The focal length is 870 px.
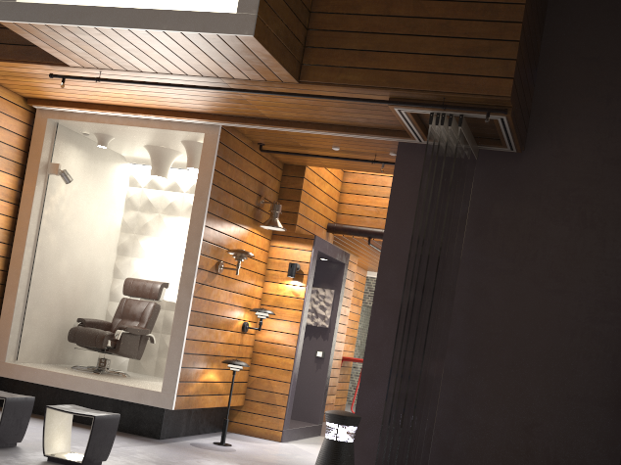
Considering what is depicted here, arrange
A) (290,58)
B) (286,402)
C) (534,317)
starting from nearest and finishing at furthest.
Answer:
(290,58)
(534,317)
(286,402)

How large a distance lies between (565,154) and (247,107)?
9.02ft

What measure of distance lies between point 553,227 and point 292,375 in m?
3.51

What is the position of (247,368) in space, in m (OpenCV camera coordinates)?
(-0.70, 1.51, 9.54)

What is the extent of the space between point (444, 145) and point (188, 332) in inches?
119

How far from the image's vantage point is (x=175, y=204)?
10151mm

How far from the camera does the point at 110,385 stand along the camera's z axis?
8176 mm

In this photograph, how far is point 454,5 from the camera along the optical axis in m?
6.41

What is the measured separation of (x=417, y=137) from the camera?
24.3 ft

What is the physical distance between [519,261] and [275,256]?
127 inches

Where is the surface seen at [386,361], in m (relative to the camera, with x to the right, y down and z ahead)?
(0.67, 1.13, 7.54)

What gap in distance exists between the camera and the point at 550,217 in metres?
7.32

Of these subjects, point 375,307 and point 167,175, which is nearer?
point 375,307

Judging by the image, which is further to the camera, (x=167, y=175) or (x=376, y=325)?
(x=167, y=175)

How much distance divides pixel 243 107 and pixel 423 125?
1.59 meters

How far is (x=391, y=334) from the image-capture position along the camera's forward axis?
757cm

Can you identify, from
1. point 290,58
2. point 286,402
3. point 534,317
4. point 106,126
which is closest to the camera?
point 290,58

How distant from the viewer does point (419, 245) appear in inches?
255

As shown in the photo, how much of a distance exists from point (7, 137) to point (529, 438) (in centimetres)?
563

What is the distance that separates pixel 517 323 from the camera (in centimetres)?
725

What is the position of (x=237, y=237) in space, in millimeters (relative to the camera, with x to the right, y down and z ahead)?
(-741, 55, 8907)

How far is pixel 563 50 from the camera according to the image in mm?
7530

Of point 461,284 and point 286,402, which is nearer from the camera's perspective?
point 461,284
